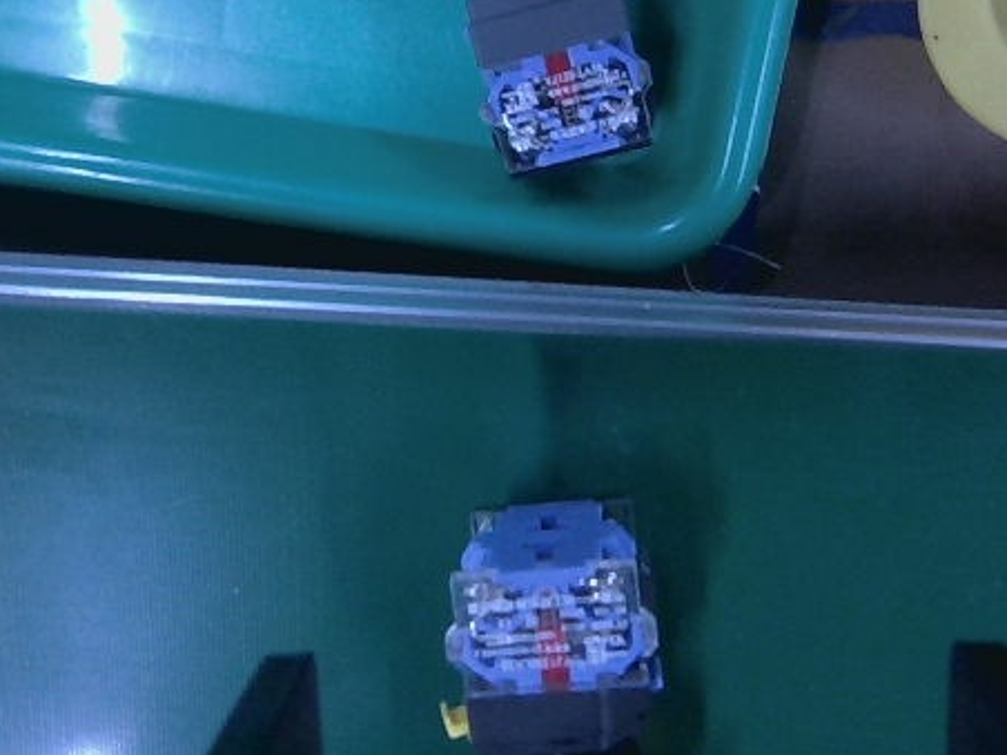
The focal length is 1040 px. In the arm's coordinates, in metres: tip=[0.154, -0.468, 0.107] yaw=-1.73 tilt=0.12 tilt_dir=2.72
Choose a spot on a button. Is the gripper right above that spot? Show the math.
Button: at (555, 620)
Going straight down, the gripper lands at: (621, 598)
Gap right in the image ≈ -0.012 m
Gap up in the image ≈ -0.004 m
Image right, in the arm's axes = (cos(yaw), sin(yaw)) = (cos(-1.73), sin(-1.73)) = (-0.159, -0.987)
Image up, in the arm's axes = (-sin(yaw), cos(yaw)) = (0.987, -0.159)
Move = gap right × image right + gap up × image up = -0.012 × (-0.159, -0.987) + (-0.004) × (0.987, -0.159) = (-0.002, 0.012) m
Goal = tip + move = (0.154, -0.468) + (-0.002, 0.012) = (0.152, -0.456) m
Length of the move = √((-0.002)² + 0.012²) = 0.012 m
Lined up (within 0.02 m)? 0.012 < 0.02, so yes
